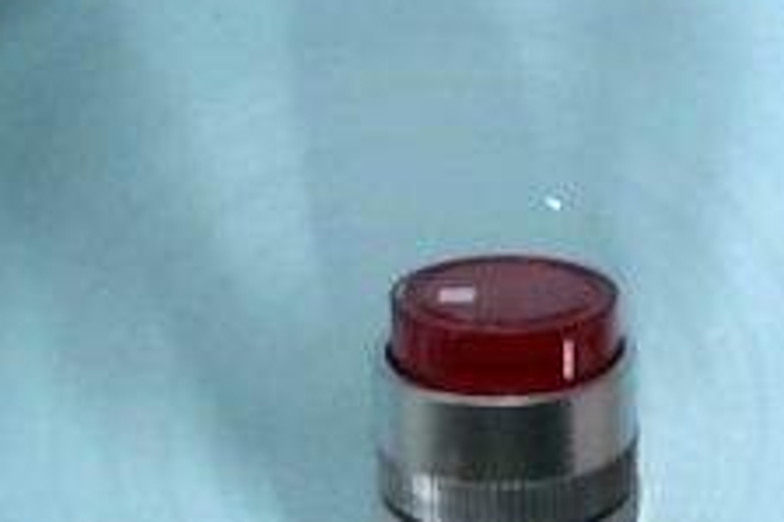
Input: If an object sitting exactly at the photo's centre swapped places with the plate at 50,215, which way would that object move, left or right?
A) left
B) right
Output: A
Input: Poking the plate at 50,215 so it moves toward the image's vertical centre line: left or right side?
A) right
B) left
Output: B
